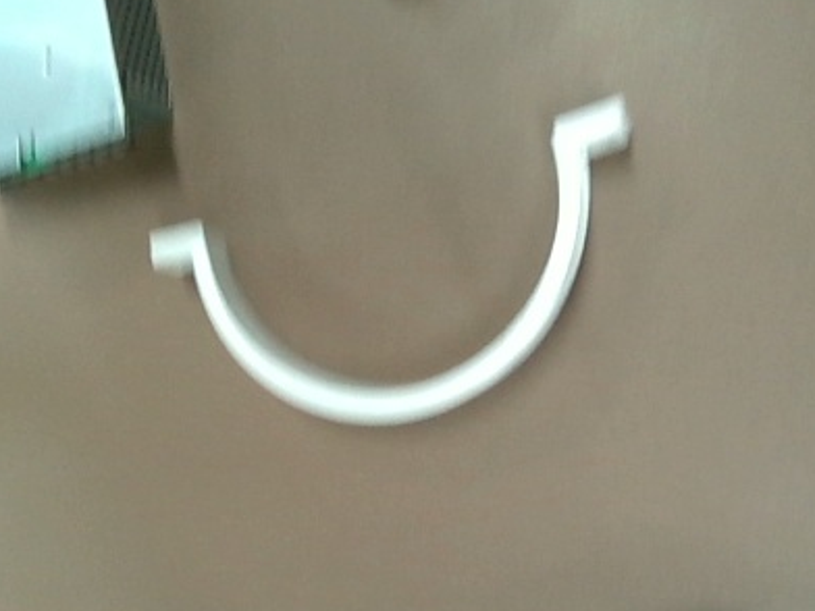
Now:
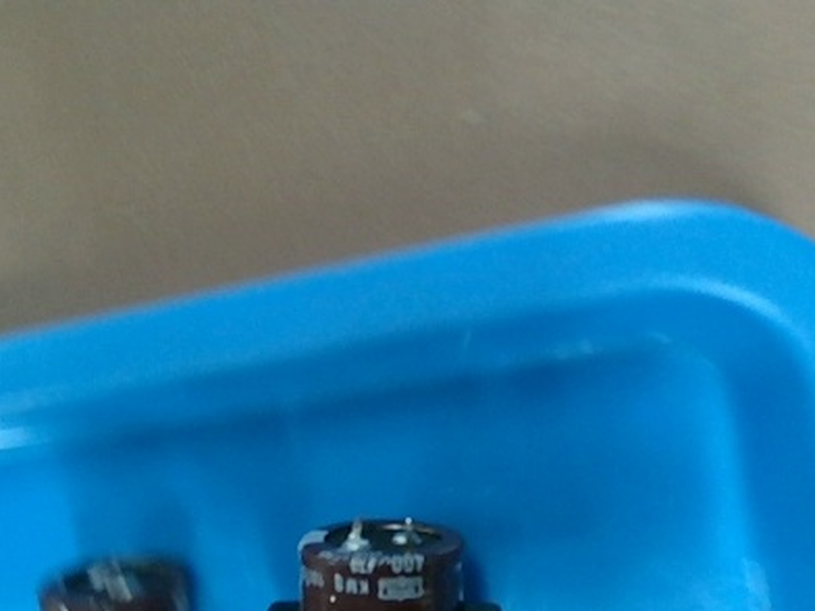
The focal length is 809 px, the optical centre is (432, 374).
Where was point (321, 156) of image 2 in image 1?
out of view
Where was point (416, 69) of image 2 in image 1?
[595, 583]
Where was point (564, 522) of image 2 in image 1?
out of view
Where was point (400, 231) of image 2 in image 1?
out of view
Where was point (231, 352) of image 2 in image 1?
out of view
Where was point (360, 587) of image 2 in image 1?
out of view
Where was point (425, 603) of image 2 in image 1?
out of view
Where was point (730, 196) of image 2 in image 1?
out of view
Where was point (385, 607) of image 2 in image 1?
out of view
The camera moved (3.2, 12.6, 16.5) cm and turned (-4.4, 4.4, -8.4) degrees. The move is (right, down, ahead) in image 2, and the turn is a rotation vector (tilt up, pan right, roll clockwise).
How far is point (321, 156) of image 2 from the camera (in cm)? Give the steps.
Same point in image 1: out of view, so can't triangulate
Depth ≈ 16.8 cm
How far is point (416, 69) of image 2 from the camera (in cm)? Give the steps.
Same point in image 1: (595, 583)
Lens distortion: small
Corrected for the turn = (595, 583) rotated by (4.4, -4.4, 8.4) degrees = (502, 533)
Disparity in y = 533 − 69 = 464 px
Pixels from centre = 533 − 374 = 159 px
Depth = (focal length × move down − pixels from centre × move ahead) / disparity = (809 × 12.6 − 159 × 16.5) / 464 = (10193.4 − 2623.5) / 464 = 7569.9 / 464 = 16.3 cm
